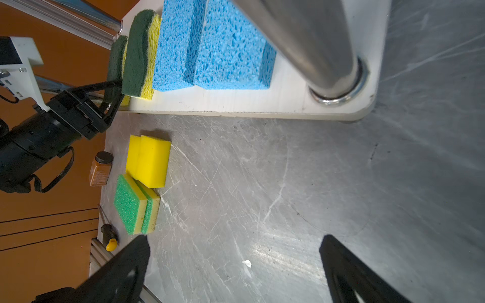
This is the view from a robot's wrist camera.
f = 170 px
### In pixel coordinates where y counts downward from the top row, which of the green sponge at pixel (130, 199) or the metal post at pixel (304, 26) has the smaller y value?
the metal post

### To put the green-topped sponge at pixel (154, 199) at the image centre by turning the camera, should the camera turn left or right?
left

### If the image were displayed upside down on a monitor, which of the green-topped sponge at pixel (154, 199) or the metal post at pixel (304, 26) would a viewer see further up the screen?
the green-topped sponge

### Would a person facing the camera see the green sponge at pixel (130, 199) to the right of the metal post at pixel (304, 26)?
yes

### To retreat from the green-topped sponge at pixel (154, 199), should a gripper at the image's centre head left or right in the picture?
right

### If the aim is to nudge the green sponge at pixel (130, 199) so it ends up nearer the metal post at pixel (304, 26), should the gripper contact the green sponge at pixel (130, 199) on its right or left side from the camera's perspective?
left

